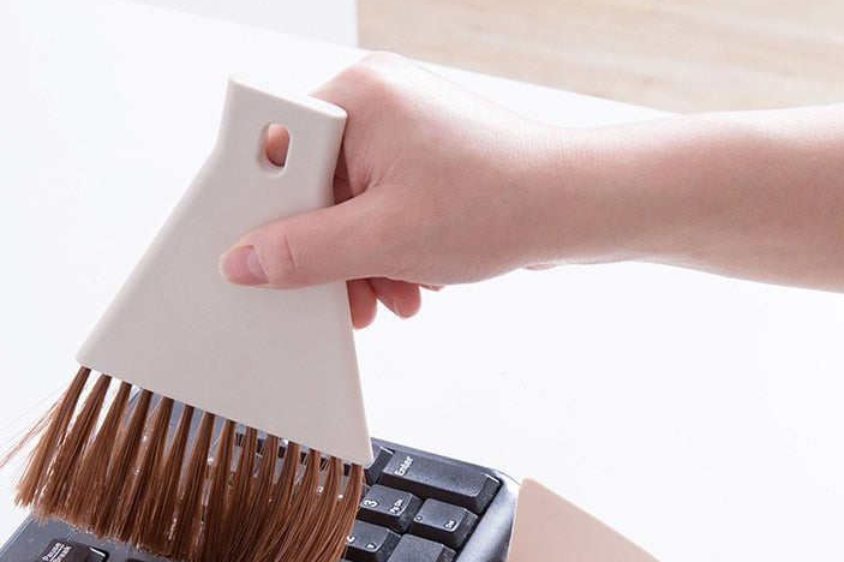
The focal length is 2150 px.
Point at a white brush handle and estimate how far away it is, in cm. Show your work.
Pixel: (235, 322)
Edge pixels: (243, 423), (246, 88)
Span in the image = √((246 - 243)² + (423 - 88)²) = 335 px
Actual span ≈ 10.0 cm
Depth = focal length · actual span / span in the image = 2150 · 10.0 / 335 = 64.2 cm
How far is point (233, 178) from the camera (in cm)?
63.2
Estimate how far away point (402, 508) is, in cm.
68.6
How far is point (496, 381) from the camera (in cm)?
77.7
